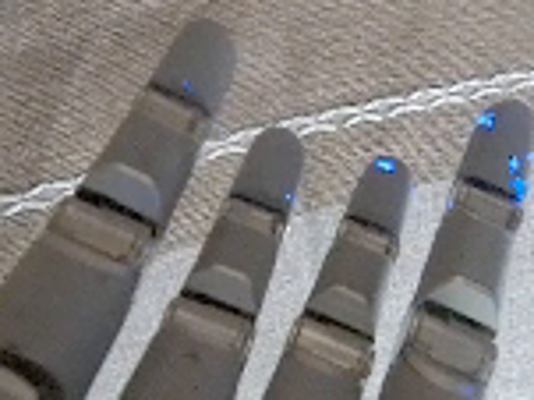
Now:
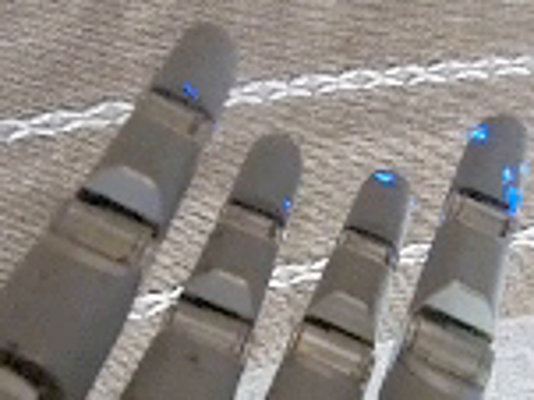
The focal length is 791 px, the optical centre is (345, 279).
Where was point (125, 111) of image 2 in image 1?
out of view
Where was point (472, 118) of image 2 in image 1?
out of view
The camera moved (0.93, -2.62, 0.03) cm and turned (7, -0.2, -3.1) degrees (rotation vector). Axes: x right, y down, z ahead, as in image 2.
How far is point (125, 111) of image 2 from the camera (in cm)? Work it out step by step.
Same point in image 1: out of view, so can't triangulate
Depth ≈ 45.2 cm
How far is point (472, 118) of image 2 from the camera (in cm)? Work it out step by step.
Same point in image 1: out of view, so can't triangulate
Depth ≈ 51.3 cm
